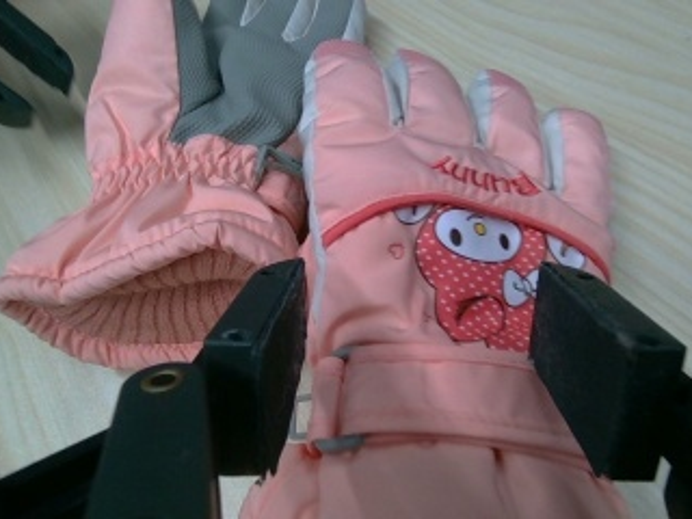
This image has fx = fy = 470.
**Is the spot at (403, 24) nearer the camera than the spot at (401, 176), or is it the reverse?**
The spot at (401, 176).

**How far would I have to move to get from the spot at (617, 156) to the spot at (59, 321) in a straight line in cm?**
21.1 centimeters.

**what depth is the spot at (617, 156) at
In cm, please.**
17.9 centimeters.

**the spot at (377, 98) further than 8.7 centimeters from cam**
Yes.

**What depth would a depth sensor at the camera report for the spot at (403, 459) in cm?**
7.7 centimeters.

**Of the spot at (59, 321) and the spot at (461, 275), which one is farther from the camera?**
The spot at (59, 321).

